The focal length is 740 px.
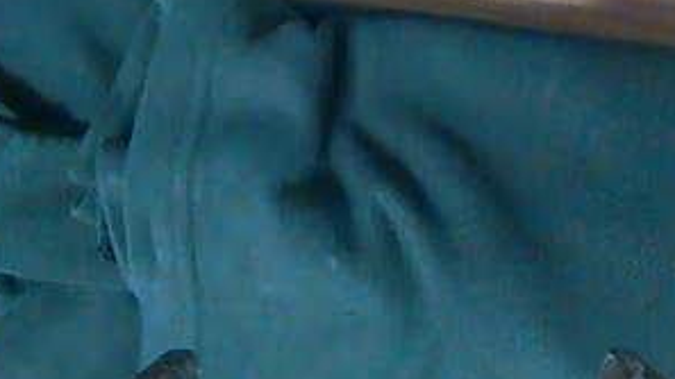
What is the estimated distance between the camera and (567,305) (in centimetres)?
21.1

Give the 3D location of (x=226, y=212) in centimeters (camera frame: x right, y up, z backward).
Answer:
(-3.2, -0.6, -22.3)

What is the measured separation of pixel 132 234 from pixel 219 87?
0.06 meters

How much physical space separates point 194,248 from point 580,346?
118 millimetres

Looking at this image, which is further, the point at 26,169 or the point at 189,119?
the point at 26,169

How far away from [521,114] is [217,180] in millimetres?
92

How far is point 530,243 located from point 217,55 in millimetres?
108

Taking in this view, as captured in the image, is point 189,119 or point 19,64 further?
point 19,64

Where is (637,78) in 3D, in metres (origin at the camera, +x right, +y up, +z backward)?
(0.085, 0.031, -0.201)

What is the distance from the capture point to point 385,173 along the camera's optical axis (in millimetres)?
217

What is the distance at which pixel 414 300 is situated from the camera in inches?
8.58

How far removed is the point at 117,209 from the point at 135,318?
0.04m

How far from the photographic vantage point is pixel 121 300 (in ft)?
0.86

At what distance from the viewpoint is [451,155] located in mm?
214

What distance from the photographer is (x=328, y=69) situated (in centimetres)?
21.7

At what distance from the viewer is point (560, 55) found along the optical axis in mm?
205

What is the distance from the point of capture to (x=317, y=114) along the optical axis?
21.8 centimetres

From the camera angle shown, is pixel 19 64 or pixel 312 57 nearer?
pixel 312 57

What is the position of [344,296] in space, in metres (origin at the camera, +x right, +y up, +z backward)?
(0.003, -0.031, -0.220)

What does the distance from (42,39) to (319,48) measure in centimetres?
9.9

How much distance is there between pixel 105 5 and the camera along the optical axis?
243mm
